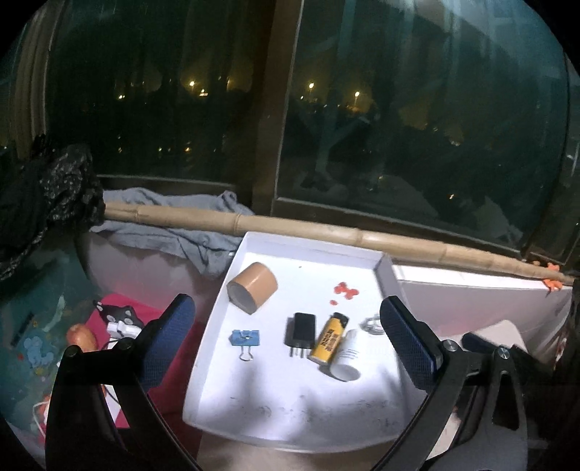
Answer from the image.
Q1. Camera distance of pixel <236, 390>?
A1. 7.8 inches

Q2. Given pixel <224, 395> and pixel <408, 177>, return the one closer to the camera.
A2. pixel <224, 395>

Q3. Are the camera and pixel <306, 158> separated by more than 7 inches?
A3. yes

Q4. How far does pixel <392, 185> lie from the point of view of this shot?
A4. 16.4 inches

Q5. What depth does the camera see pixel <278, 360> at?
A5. 9.3 inches

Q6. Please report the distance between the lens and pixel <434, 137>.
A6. 13.9 inches

